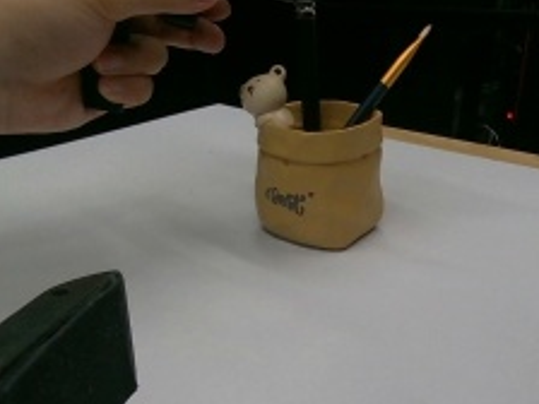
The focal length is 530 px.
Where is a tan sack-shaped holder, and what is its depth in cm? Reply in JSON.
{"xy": [316, 174], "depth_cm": 30.7}
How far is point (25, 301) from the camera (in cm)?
29.4
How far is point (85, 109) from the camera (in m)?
0.297
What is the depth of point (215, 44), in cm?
31.3
